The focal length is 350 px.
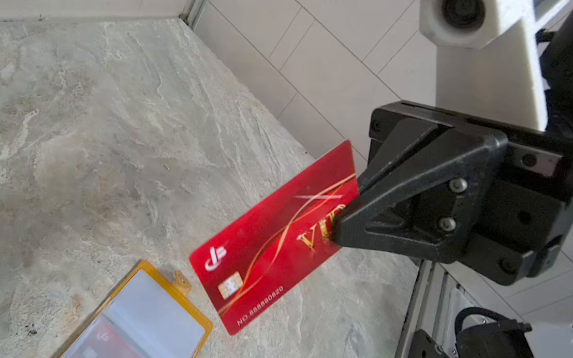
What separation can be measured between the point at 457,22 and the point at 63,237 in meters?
0.36

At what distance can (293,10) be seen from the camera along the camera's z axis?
74.4cm

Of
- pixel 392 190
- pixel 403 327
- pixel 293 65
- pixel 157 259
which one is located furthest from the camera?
pixel 293 65

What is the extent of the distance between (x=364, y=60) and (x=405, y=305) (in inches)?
16.64

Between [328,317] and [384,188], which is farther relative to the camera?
[328,317]

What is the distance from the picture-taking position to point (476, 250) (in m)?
0.21

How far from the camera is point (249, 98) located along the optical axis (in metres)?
0.74

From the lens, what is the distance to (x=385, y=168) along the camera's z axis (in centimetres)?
19.4

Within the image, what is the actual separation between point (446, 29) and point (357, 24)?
565mm

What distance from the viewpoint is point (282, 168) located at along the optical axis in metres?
0.66

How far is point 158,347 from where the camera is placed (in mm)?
314

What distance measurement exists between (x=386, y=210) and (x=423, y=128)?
47mm

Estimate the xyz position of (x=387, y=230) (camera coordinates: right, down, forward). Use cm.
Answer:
(5.1, 2.6, 20.1)

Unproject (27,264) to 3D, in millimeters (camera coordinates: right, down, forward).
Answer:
(-246, 76, 284)

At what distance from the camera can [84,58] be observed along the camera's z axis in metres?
0.50

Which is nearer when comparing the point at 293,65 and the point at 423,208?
the point at 423,208

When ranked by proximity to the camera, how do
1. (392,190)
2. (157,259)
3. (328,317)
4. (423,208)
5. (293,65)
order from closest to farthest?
(392,190)
(423,208)
(157,259)
(328,317)
(293,65)

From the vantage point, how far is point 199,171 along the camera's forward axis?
20.09 inches

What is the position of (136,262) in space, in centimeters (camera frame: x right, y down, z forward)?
(-16.8, 8.7, 35.9)

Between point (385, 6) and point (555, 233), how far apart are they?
577 mm

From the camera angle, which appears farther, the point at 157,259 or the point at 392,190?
the point at 157,259

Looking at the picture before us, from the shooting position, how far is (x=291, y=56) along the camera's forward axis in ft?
2.54

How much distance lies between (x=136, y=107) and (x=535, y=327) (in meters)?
0.56
